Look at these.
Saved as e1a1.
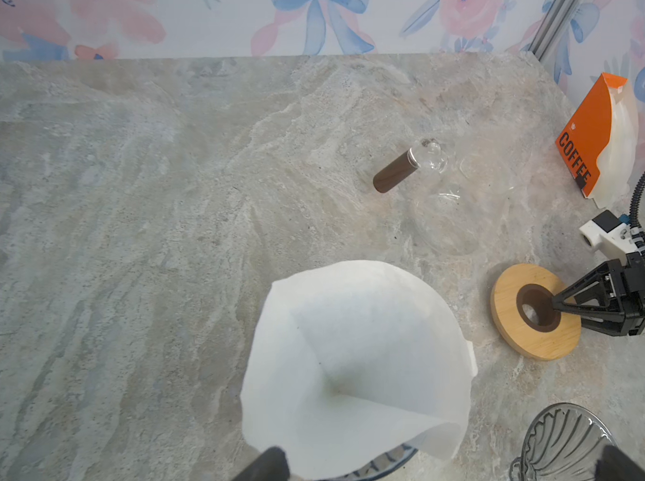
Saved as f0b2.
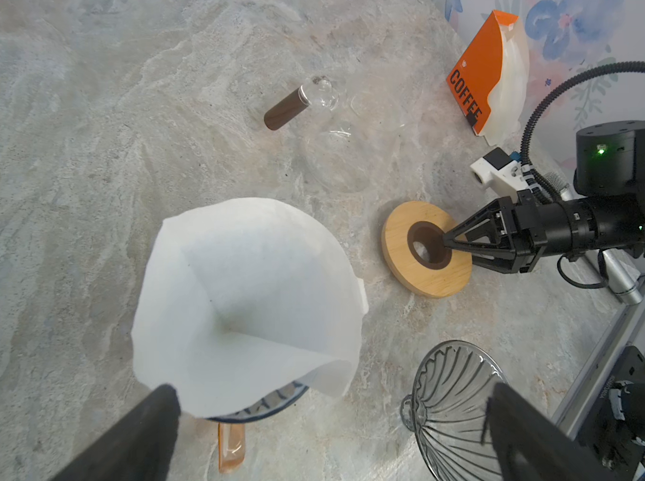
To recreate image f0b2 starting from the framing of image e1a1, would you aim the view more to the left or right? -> Right.
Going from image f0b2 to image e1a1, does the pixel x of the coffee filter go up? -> Yes.
